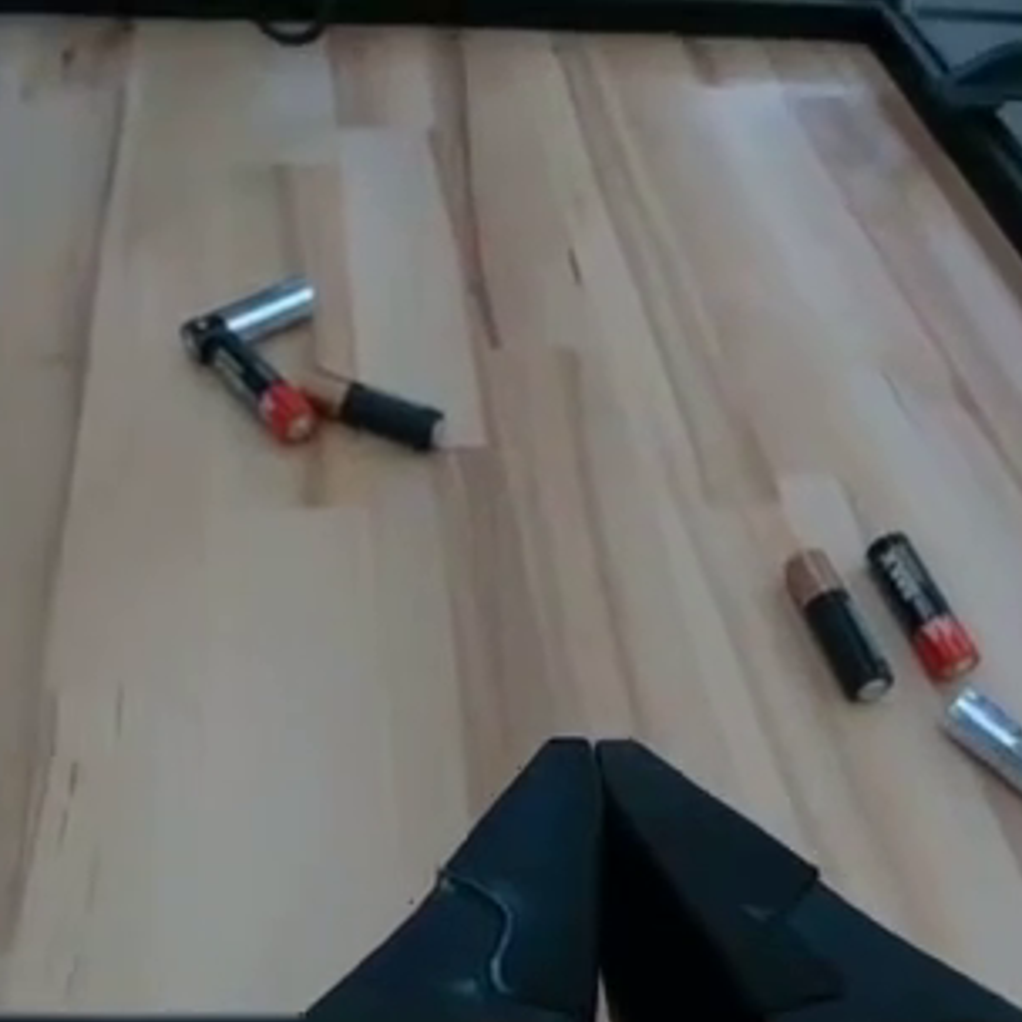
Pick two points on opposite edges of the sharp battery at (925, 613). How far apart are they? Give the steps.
True size ≈ 4.8 cm
Edges: (885, 539), (959, 675)
Size in the image = √((959 - 885)² + (675 - 539)²) = 155 px
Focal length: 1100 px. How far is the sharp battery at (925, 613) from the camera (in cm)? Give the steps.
Distance = focal length · true size / size in the image = 1100 · 4.8 / 155 = 34.1 cm
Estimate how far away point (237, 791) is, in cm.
28.1
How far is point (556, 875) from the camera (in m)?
0.07
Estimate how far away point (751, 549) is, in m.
0.35
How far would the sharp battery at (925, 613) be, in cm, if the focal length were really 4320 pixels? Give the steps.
Distance = focal length · true size / size in the image = 4320 · 4.8 / 155 = 133.8 cm
